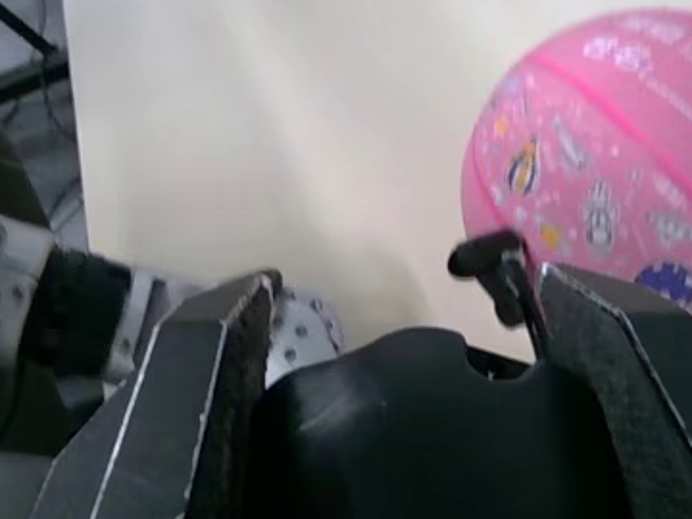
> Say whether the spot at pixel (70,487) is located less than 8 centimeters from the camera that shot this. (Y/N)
Y.
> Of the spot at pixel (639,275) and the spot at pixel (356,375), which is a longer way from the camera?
spot at pixel (639,275)
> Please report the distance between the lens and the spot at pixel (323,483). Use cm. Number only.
7.5
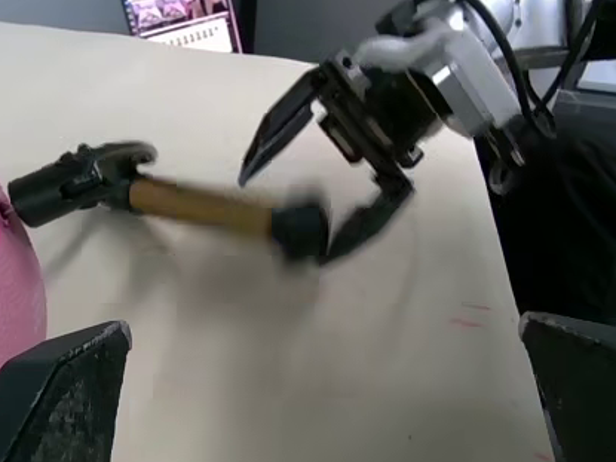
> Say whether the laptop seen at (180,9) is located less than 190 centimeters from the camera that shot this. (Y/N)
Y.
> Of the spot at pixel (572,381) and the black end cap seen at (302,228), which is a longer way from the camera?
black end cap seen at (302,228)
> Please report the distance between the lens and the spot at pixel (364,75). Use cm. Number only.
30.9
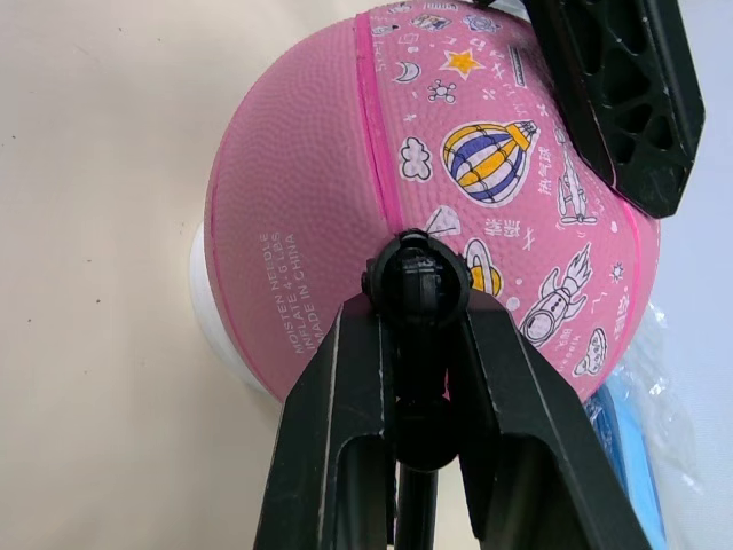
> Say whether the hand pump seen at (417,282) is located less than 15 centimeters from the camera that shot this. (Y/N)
Y.
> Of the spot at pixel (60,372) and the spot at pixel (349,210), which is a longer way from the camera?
spot at pixel (60,372)
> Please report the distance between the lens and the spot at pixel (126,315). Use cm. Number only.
18.5
